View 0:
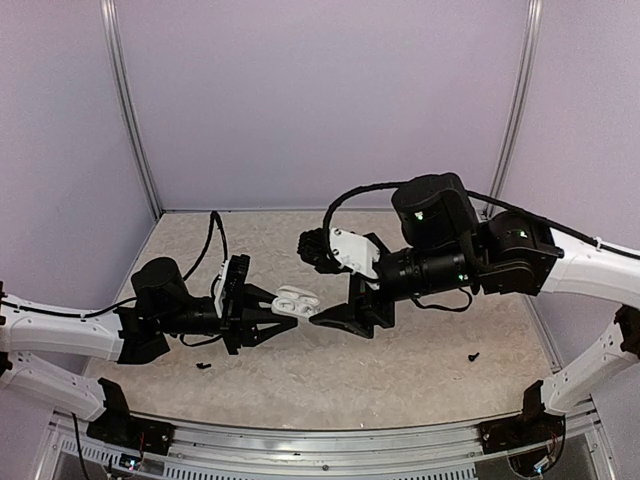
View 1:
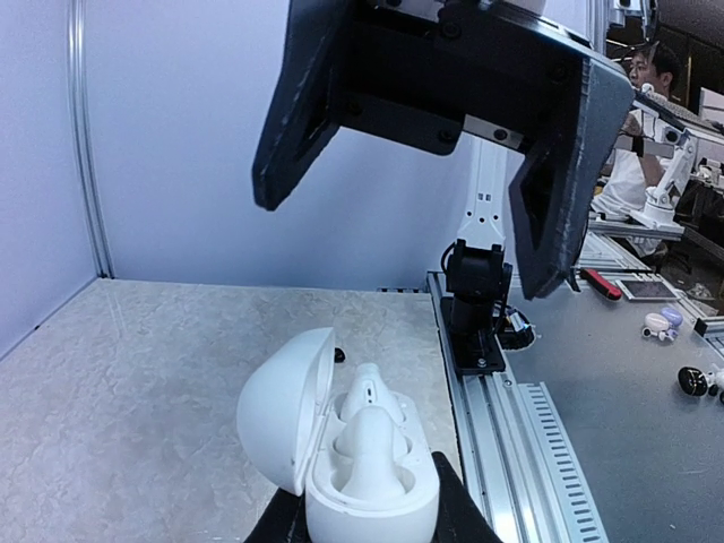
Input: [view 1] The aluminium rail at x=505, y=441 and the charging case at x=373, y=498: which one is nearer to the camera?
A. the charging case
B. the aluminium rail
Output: A
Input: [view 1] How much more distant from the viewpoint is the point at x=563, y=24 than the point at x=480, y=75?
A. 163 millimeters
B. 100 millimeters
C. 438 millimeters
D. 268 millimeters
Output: C
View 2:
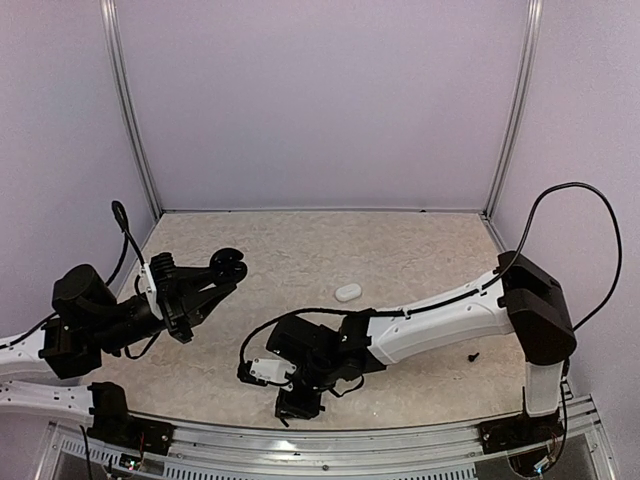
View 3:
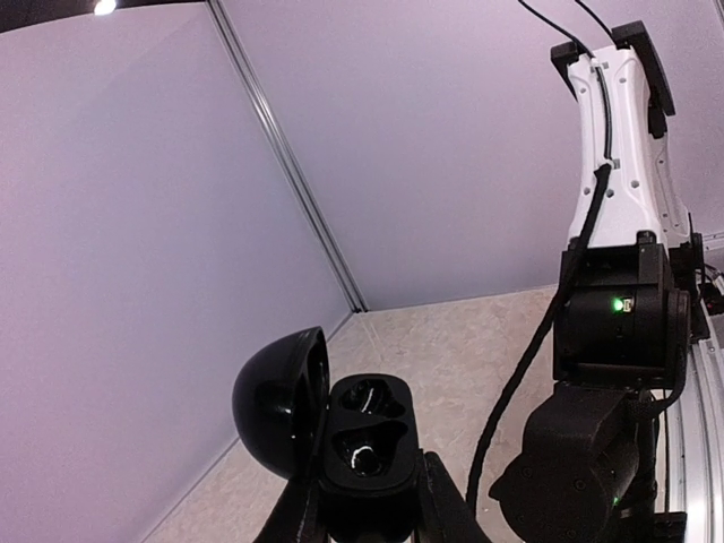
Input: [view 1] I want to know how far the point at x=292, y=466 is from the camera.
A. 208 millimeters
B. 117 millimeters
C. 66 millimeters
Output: C
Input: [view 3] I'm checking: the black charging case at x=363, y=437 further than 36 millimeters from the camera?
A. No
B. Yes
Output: B
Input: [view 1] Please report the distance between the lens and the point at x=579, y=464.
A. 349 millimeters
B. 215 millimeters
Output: A
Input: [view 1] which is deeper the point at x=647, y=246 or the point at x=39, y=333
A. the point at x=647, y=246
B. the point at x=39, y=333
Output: A
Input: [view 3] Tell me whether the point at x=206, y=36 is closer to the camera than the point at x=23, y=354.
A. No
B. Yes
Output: A
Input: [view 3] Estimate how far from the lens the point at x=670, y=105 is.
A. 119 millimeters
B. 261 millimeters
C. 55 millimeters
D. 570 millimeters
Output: B
